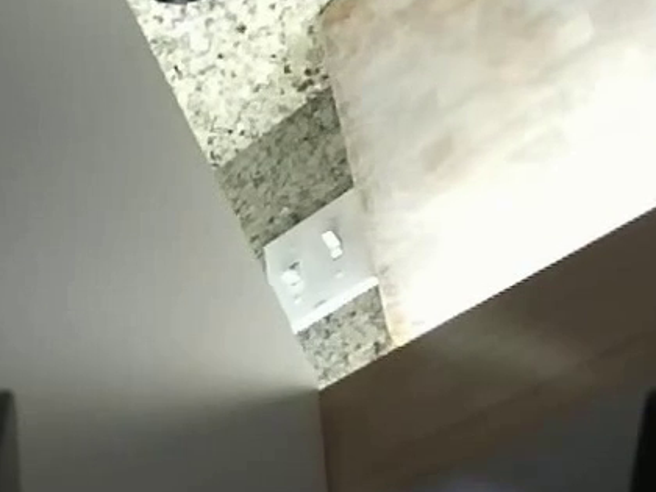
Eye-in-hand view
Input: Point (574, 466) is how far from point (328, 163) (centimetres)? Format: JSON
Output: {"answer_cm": 68.8}
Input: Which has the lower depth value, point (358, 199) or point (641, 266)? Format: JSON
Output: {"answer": "point (641, 266)"}
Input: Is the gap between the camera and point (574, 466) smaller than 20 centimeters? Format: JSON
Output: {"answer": false}
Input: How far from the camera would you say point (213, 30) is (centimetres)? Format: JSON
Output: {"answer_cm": 108.3}
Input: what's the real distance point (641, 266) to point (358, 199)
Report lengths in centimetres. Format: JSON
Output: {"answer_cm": 54.1}
